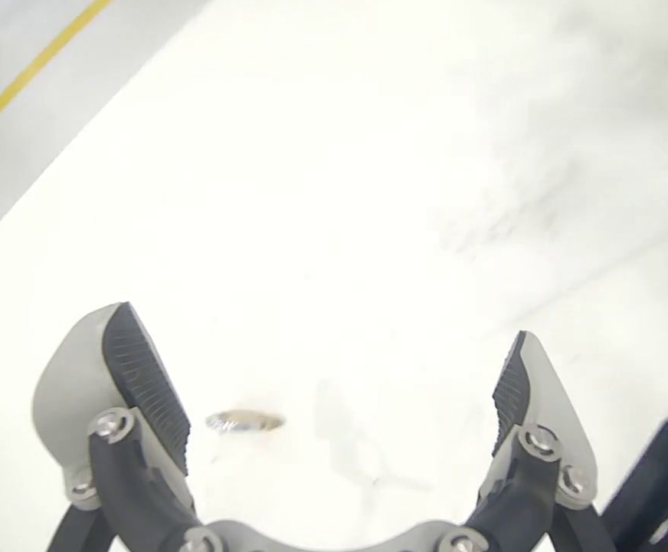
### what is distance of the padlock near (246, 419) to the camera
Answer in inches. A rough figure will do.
Approximately 11 inches.

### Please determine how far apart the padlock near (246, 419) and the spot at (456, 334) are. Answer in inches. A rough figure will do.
7 inches

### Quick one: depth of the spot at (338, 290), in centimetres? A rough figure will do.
I'd estimate 31 centimetres.

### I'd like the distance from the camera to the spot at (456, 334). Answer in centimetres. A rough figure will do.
It's 29 centimetres away.

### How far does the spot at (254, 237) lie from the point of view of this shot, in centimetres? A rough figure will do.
Approximately 34 centimetres.

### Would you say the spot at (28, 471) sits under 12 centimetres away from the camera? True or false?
False.

